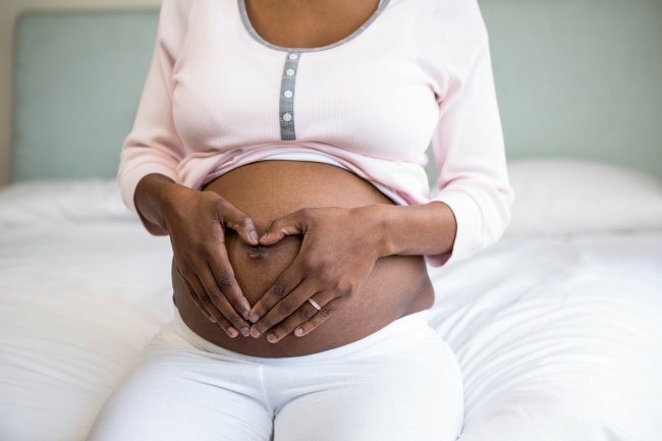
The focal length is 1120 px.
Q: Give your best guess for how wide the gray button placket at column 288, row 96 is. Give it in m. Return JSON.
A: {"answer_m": 0.02}
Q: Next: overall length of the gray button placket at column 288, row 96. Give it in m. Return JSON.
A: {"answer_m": 0.12}
